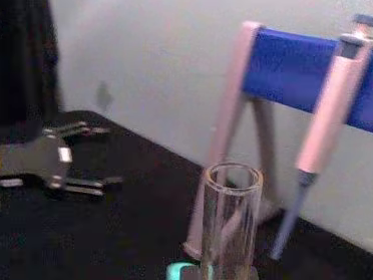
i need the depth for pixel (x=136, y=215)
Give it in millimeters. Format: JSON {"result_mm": 555}
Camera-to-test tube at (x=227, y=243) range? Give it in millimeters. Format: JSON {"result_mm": 116}
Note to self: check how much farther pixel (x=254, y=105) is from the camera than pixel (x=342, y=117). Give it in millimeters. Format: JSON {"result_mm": 143}
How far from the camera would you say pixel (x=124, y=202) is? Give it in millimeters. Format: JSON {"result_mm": 584}
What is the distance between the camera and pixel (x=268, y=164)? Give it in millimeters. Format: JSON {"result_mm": 520}
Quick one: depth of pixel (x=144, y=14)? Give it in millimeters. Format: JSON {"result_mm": 715}
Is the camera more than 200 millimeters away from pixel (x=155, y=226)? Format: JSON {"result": true}
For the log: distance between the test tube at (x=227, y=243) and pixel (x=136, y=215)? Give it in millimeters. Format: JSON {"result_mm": 452}
